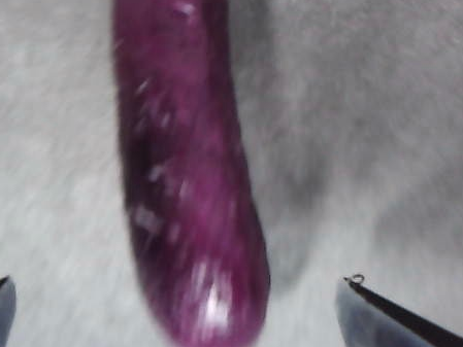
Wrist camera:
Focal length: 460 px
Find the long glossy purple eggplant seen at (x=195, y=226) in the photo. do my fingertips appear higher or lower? lower
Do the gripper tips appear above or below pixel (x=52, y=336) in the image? above
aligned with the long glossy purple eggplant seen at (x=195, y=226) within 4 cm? yep
